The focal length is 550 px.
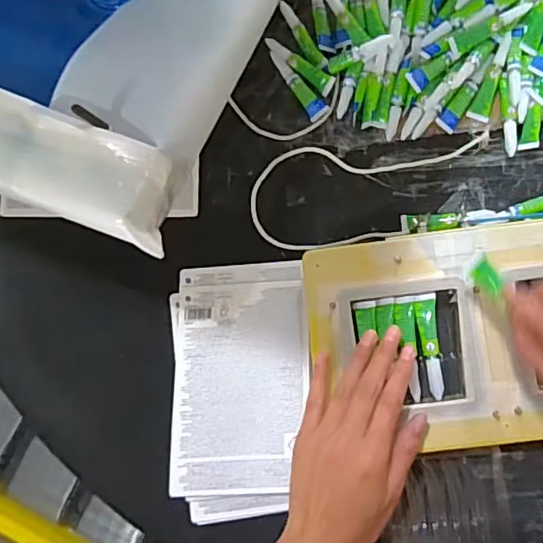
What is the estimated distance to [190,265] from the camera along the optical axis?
516 mm

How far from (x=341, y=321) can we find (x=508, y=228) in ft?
0.53

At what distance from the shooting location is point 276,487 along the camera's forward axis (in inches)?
18.13

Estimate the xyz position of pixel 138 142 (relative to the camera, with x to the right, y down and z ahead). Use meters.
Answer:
(-0.082, -0.083, 0.354)

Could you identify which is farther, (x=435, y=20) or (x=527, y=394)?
(x=435, y=20)

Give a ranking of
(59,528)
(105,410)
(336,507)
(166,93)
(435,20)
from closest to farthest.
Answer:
(166,93), (336,507), (435,20), (105,410), (59,528)

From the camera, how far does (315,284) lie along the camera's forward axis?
1.485 ft

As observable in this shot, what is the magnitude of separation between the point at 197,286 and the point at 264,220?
84mm

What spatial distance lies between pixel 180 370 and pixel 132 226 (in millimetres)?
172

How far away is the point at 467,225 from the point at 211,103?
23.4 cm

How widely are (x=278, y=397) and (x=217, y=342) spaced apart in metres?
0.07

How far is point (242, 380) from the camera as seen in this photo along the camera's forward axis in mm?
482

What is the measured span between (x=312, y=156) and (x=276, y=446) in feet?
0.82

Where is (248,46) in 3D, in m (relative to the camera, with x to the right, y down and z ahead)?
(-0.016, -0.161, 0.381)

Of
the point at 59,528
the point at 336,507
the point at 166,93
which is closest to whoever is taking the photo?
the point at 166,93

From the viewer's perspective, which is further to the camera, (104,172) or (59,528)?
(59,528)

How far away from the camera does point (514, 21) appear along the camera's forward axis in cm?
44.5

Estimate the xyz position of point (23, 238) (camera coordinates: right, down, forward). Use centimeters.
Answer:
(-22.1, -3.4, 53.9)

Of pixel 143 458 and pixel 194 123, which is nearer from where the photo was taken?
pixel 194 123

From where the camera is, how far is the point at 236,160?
513 millimetres

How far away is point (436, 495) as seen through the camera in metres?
0.45

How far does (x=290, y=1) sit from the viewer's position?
0.52m

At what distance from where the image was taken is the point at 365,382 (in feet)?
1.32
